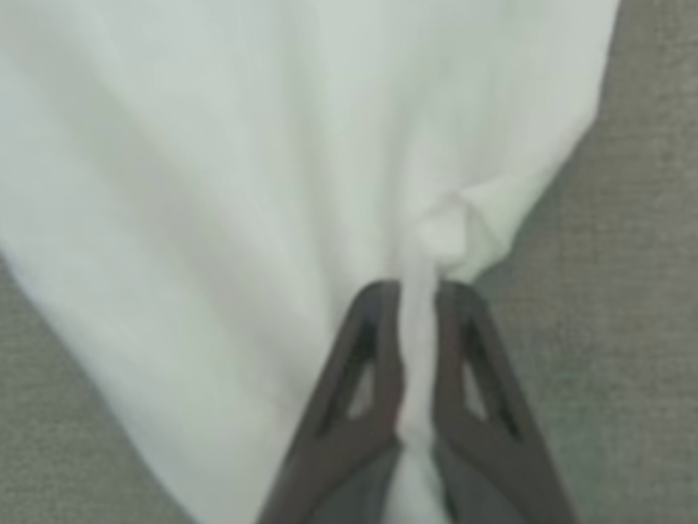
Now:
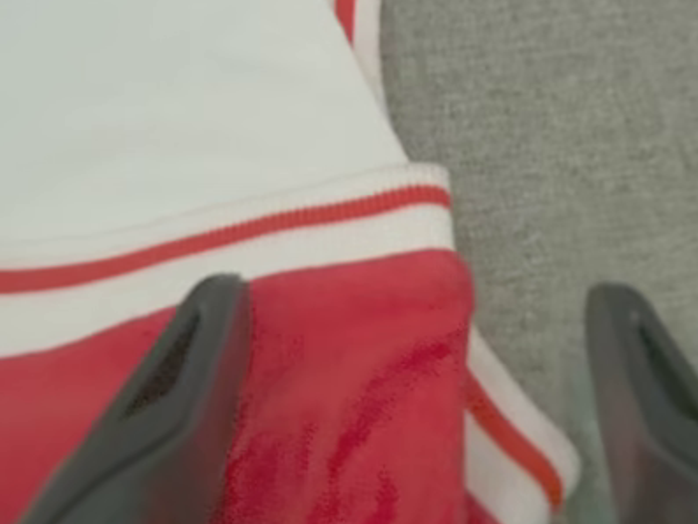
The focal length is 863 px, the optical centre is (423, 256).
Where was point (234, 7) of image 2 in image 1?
out of view
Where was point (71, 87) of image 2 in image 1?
out of view
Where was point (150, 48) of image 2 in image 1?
out of view
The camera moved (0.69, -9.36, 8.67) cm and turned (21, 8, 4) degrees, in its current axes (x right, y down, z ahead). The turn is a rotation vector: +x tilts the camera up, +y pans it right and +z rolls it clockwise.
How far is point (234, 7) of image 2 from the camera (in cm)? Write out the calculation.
In image 1: out of view, so can't triangulate
Estimated depth ≈ 14.3 cm
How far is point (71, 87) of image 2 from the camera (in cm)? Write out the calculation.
In image 1: out of view, so can't triangulate
Estimated depth ≈ 14.0 cm
